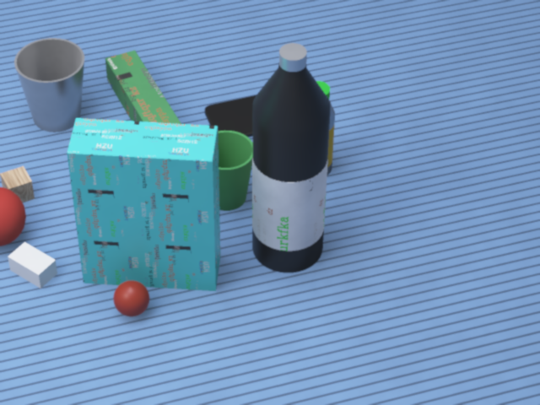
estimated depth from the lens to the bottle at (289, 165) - 1.59 m
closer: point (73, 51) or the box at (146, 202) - The box at (146, 202)
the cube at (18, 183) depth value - 1.78 m
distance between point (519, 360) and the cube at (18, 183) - 0.66 m
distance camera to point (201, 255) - 1.65 m
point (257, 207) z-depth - 1.67 m
